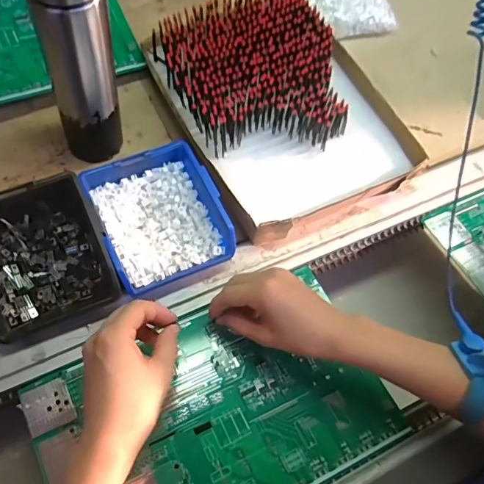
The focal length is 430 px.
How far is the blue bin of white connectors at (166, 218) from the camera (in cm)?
43.8
